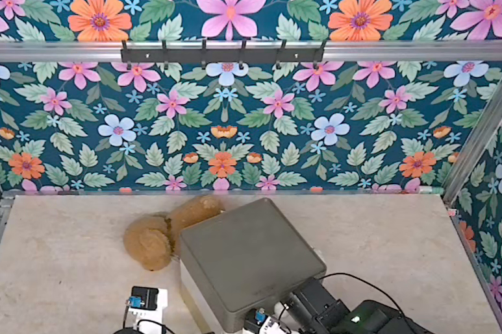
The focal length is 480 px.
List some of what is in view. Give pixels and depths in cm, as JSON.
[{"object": "brown plush teddy bear", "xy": [154, 240], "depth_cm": 99.3}]
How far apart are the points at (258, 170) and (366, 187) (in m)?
0.30
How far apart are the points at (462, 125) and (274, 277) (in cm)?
66.6
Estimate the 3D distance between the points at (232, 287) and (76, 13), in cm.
59.9
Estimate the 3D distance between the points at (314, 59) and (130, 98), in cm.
39.8
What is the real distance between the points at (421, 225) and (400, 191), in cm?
11.9
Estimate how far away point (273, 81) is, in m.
1.03
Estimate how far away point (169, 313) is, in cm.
101.1
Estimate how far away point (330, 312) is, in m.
0.67
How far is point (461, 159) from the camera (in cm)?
116.8
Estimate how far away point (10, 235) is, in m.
1.17
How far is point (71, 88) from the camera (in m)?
1.03
